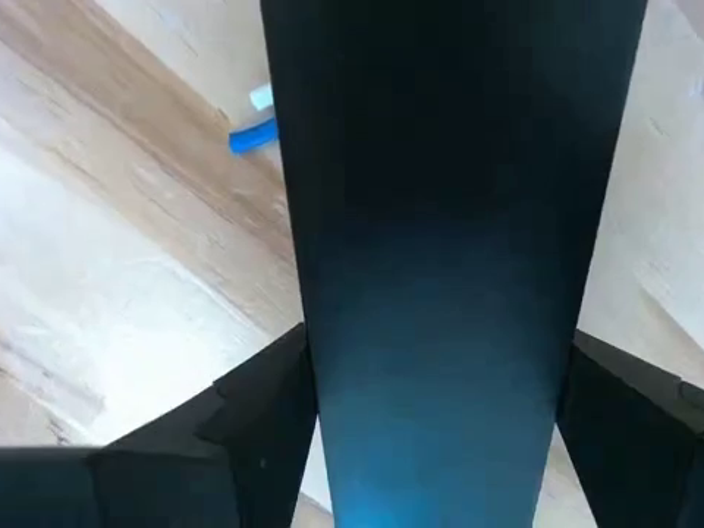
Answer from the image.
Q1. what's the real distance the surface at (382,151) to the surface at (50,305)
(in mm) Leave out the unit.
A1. 142

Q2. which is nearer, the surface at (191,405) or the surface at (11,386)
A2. surface at (191,405)

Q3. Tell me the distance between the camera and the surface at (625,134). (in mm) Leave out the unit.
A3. 105

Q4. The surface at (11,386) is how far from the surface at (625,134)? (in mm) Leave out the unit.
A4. 216

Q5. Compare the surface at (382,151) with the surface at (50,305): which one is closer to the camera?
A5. surface at (382,151)

